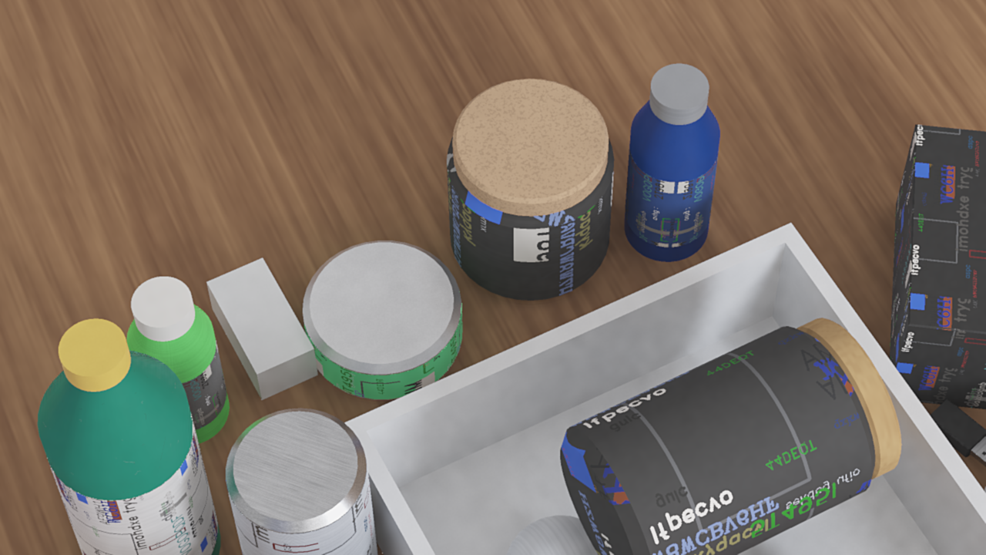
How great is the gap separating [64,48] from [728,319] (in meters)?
0.44

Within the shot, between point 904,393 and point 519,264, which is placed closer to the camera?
point 904,393

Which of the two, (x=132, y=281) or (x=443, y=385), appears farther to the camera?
(x=132, y=281)

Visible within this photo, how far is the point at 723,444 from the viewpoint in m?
1.03

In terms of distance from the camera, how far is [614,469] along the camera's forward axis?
40.15 inches

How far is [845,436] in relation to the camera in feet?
3.41

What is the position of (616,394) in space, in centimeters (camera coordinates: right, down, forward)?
(6.6, 6.3, 119.8)

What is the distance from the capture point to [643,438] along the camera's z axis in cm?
102.9

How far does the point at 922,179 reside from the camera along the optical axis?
1184mm

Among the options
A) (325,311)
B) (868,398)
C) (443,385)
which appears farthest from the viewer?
(325,311)

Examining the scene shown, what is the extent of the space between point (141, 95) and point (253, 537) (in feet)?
1.20

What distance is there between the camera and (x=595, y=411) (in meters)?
1.19

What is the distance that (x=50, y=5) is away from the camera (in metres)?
1.35

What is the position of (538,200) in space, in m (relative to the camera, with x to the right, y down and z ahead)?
(0.024, -0.040, 1.156)

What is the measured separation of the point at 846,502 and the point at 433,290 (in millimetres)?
245

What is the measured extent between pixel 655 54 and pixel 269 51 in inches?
9.03

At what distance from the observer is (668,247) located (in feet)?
4.05
